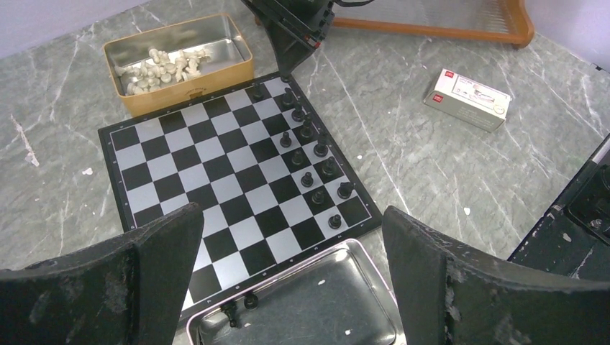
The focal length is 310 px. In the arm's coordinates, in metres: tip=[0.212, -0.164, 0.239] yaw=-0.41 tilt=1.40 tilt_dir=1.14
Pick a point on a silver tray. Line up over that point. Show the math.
Silver tray: at (324, 302)
Where the gripper would land: (284, 288)
Gap right in the picture ≈ 0.045 m
Gap up in the picture ≈ -0.013 m
Picture right, in the arm's axes = (cos(yaw), sin(yaw)) = (cos(-0.41), sin(-0.41)) = (0.917, -0.399)
Picture up, in the arm's axes = (-sin(yaw), cos(yaw)) = (0.399, 0.917)
Move = gap right × picture right + gap up × picture up = 0.045 × (0.917, -0.399) + (-0.013) × (0.399, 0.917) = (0.036, -0.030) m
Goal = tip + move = (0.212, -0.164) + (0.036, -0.030) = (0.248, -0.194) m
Length of the move = √(0.036² + (-0.030)²) = 0.047 m
Already lined up (within 0.02 m)? 0.047 ≥ 0.02, so no
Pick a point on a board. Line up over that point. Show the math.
Board: at (216, 165)
Where the gripper would land: (284, 288)
Gap right in the picture ≈ -0.093 m
Gap up in the picture ≈ 0.146 m
Picture right, in the arm's axes = (cos(yaw), sin(yaw)) = (cos(-0.41), sin(-0.41)) = (0.917, -0.399)
Picture up, in the arm's axes = (-sin(yaw), cos(yaw)) = (0.399, 0.917)
Move = gap right × picture right + gap up × picture up = -0.093 × (0.917, -0.399) + 0.146 × (0.399, 0.917) = (-0.027, 0.171) m
Goal = tip + move = (0.212, -0.164) + (-0.027, 0.171) = (0.185, 0.007) m
Length of the move = √((-0.027)² + 0.171²) = 0.173 m
Already lined up (within 0.02 m)? 0.173 ≥ 0.02, so no
